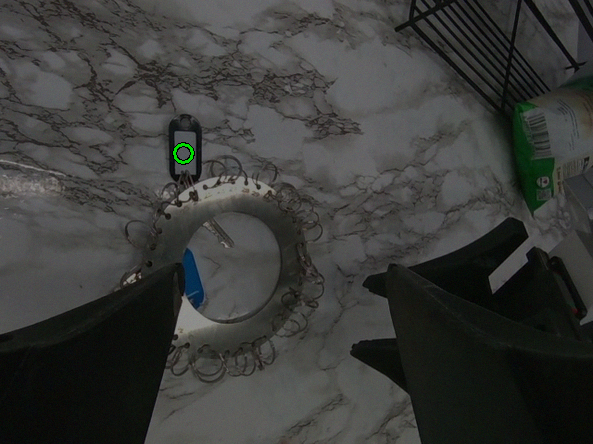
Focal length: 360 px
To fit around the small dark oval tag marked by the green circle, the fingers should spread 2.2 cm.
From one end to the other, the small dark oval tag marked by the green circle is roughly 4.4 cm.
